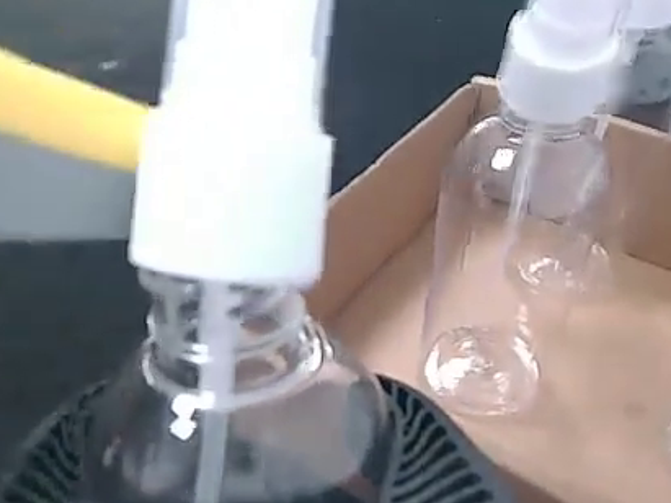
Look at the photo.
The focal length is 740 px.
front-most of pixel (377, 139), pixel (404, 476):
pixel (404, 476)
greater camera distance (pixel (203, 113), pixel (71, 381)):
pixel (71, 381)
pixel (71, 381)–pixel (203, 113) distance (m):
0.19
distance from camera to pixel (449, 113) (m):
0.29
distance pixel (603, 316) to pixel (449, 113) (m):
0.09
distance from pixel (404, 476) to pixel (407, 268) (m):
0.18
